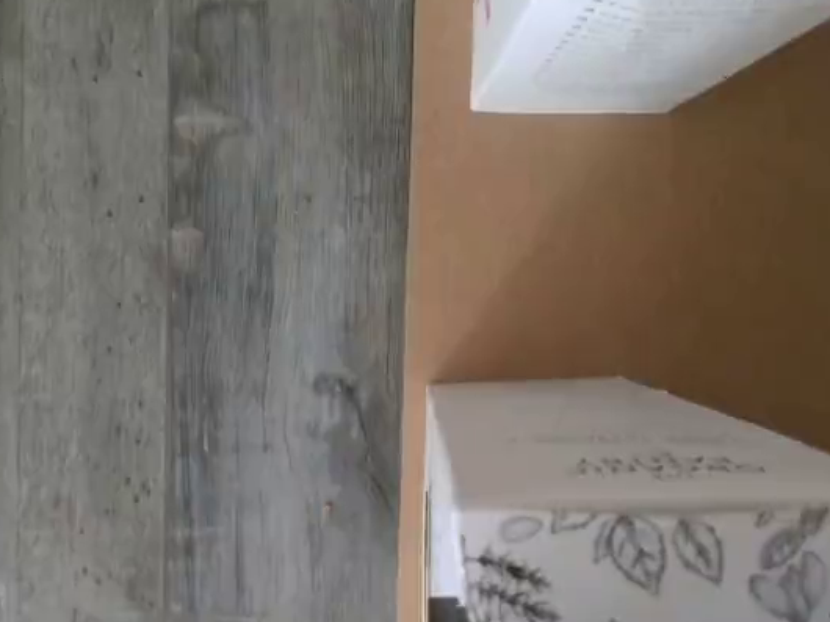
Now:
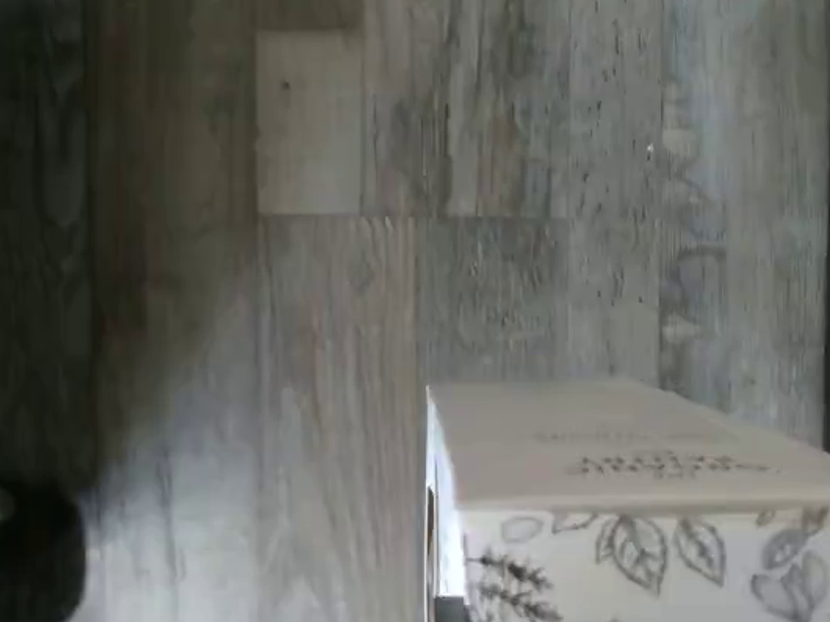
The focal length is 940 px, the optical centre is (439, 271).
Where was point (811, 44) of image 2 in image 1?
out of view
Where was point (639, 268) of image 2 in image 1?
[137, 25]
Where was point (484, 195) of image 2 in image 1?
out of view
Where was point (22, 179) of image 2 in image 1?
out of view
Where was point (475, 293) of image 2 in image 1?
out of view
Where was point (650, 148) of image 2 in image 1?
out of view
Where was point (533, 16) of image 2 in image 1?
out of view
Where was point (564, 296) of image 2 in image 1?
[19, 65]
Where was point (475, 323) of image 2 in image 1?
out of view
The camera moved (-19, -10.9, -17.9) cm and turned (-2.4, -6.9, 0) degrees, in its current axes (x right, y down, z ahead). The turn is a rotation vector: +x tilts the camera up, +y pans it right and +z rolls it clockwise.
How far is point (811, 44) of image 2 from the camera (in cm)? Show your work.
In image 1: out of view, so can't triangulate
Estimated depth ≈ 54.3 cm
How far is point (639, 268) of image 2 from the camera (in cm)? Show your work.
In image 1: (137, 25)
Lens distortion: small
Without the rotation = (137, 25) rotated by (2.4, 6.9, 0) degrees = (255, -9)
Disparity in x = 255 − 639 = -384 px
Pixels from centre = 255 − 439 = -184 px
Depth = (focal length × move right − pixels from centre × move ahead) / disparity = (940 × (-19) − (-184) × (-17.9)) / (-384) = (-17860 − 3293.6) / (-384) = -21153.6 / (-384) = 55.1 cm
